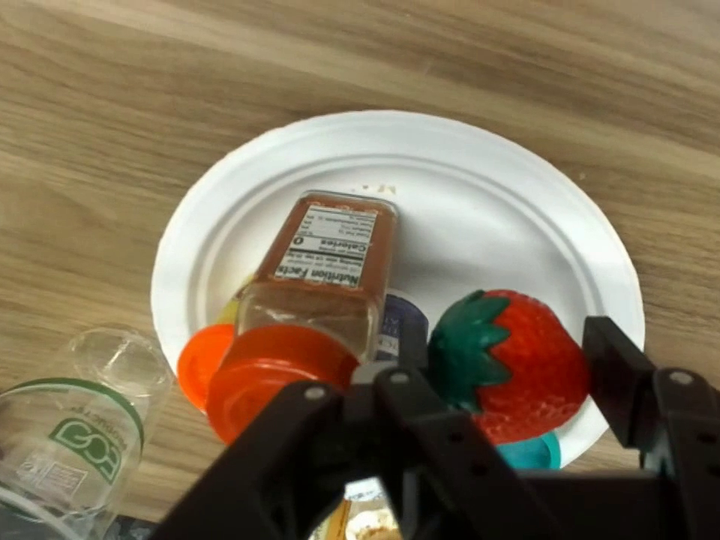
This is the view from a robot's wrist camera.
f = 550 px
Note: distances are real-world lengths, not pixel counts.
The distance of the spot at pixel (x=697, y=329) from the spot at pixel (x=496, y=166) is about 12.9cm.
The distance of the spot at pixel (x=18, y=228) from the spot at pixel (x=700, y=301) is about 31.4cm.
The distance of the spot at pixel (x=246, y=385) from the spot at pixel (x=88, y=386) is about 13.8cm.
